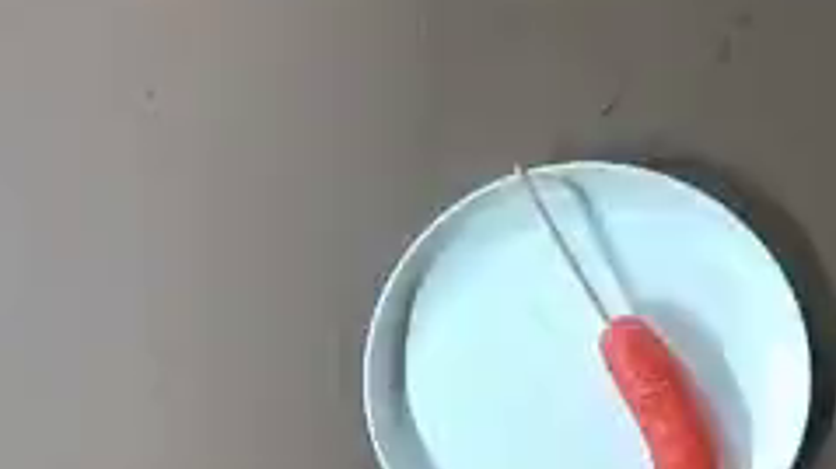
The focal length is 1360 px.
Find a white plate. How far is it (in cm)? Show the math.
Position in the image: (505, 435)
Endpoints: (365, 378), (809, 378)
Size in the image = 809 - 365 = 444 px
True size ~ 18.3 cm
Distance = focal length * true size / size in the image = 1360 * 18.3 / 444 = 56.1 cm
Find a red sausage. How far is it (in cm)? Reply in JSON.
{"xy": [652, 383], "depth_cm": 54.5}
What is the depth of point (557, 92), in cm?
55.6
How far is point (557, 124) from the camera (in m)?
0.558
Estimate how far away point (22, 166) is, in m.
0.580
